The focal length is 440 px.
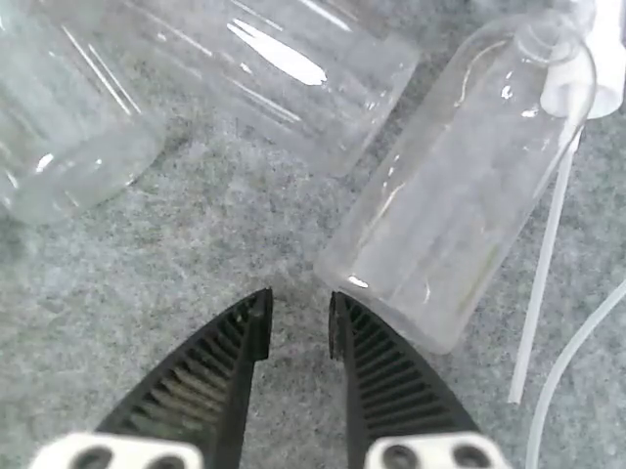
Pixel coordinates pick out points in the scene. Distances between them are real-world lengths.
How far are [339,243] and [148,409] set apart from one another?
0.074m

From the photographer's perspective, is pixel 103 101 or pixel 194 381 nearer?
pixel 194 381

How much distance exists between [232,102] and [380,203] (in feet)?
0.186

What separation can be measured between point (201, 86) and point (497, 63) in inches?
3.88

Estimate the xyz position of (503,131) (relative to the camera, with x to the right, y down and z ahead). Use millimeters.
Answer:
(61, -35, 150)

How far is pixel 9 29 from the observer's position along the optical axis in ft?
0.433

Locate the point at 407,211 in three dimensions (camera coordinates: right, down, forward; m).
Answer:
(0.028, -0.008, 0.144)

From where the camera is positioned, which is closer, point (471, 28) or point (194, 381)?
point (194, 381)

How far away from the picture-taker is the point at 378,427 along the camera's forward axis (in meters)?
0.088

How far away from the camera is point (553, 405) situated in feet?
0.478

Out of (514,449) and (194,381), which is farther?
(514,449)

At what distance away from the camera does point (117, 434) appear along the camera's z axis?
0.079m

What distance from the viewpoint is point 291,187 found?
139mm

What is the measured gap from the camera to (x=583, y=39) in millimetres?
155

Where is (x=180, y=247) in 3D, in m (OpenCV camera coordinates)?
(-0.043, 0.004, 0.134)

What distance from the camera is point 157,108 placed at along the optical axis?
0.446 feet

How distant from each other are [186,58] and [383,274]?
9.2cm

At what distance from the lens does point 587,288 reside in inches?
5.89

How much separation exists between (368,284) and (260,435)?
0.184 ft

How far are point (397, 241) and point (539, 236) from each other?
0.049 m

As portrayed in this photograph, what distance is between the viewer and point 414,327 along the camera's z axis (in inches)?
5.58
